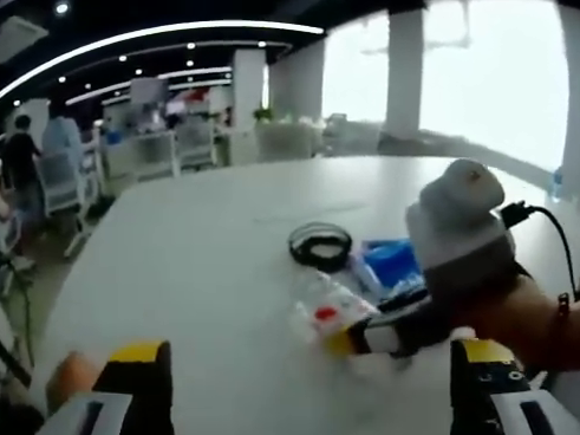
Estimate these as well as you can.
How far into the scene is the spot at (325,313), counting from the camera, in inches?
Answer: 9.8 inches.
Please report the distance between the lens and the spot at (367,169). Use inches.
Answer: 41.3 inches.
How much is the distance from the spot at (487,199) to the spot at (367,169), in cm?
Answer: 98.3 centimeters.
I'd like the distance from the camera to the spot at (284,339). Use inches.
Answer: 10.5 inches.
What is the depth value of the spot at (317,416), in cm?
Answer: 17.5 centimeters.
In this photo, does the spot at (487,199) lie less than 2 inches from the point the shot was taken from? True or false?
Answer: False.
